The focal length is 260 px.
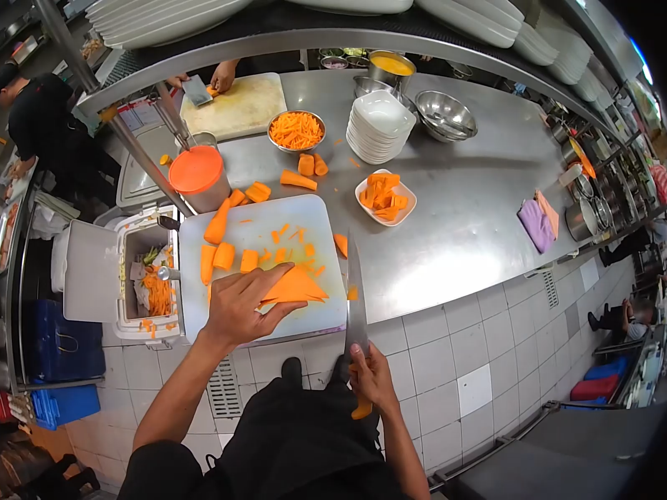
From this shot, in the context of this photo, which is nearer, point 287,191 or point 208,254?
point 208,254

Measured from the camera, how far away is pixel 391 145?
66.5 centimetres

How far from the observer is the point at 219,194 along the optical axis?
1.937 ft

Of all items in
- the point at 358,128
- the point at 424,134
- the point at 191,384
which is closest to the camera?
the point at 191,384

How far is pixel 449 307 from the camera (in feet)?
4.95

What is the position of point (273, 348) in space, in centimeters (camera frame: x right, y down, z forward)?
(-31.7, 53.6, 128.9)

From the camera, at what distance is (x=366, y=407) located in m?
0.44

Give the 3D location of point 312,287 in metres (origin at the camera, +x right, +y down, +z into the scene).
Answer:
(-0.024, 0.043, 0.285)

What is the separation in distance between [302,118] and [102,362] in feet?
6.30

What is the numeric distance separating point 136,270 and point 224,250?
0.61 metres

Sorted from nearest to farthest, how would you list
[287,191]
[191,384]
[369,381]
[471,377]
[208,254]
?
[191,384], [369,381], [208,254], [287,191], [471,377]

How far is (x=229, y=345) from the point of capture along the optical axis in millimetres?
288

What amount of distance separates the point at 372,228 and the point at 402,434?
0.51 meters

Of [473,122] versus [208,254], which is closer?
[208,254]

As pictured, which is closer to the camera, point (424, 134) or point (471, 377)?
point (424, 134)

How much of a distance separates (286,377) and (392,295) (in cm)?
88.0

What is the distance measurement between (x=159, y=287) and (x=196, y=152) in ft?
1.98

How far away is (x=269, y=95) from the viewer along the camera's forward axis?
0.77 meters

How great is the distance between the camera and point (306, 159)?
0.70 meters

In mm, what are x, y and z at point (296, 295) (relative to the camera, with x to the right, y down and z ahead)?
(-41, 50, 281)

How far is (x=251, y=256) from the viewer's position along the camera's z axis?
0.56 m

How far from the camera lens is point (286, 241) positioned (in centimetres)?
61.7

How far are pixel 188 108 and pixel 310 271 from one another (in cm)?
74.7
